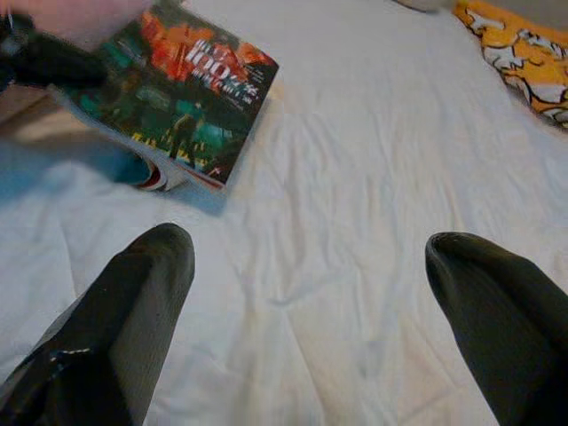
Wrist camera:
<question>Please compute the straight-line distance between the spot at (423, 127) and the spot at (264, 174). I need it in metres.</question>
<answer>Just about 0.294 metres.</answer>
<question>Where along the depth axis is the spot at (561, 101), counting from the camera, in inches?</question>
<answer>26.2 inches.</answer>
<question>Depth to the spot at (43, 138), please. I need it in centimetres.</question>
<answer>The spot at (43, 138) sits about 32.0 centimetres away.</answer>
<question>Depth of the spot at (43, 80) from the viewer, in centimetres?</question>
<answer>26.1 centimetres, roughly.</answer>
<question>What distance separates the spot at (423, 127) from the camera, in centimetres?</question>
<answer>Depth: 54.0 centimetres.</answer>
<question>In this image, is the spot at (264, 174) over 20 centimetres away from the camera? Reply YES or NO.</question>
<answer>YES</answer>
